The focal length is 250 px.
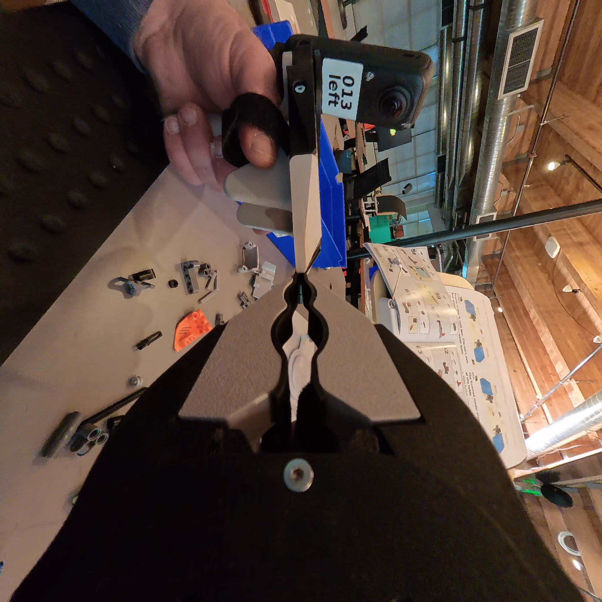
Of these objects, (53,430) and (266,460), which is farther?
(53,430)

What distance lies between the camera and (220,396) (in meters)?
0.068

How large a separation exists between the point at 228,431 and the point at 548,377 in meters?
6.420

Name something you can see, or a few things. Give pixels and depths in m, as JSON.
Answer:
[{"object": "open instruction booklet", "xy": [423, 309], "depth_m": 0.374}]

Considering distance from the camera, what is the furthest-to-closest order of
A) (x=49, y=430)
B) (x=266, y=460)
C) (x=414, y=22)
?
(x=414, y=22) > (x=49, y=430) > (x=266, y=460)

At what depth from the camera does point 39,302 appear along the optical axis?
0.132 meters

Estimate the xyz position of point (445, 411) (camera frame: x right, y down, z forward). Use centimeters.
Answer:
(3.8, 2.9, 6.6)

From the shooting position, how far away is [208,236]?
28.6 centimetres

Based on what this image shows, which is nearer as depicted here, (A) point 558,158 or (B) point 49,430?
(B) point 49,430

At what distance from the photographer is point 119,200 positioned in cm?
17.7

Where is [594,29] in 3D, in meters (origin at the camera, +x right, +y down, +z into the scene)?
(3.353, -3.102, 2.888)

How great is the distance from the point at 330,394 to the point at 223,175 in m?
0.186

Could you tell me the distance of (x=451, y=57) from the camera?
493.5cm

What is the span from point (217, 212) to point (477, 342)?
1.490 feet

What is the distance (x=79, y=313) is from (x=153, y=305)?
2.08 inches

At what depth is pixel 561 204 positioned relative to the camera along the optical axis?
385.2 cm

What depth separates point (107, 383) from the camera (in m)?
0.173

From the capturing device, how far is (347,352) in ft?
0.271
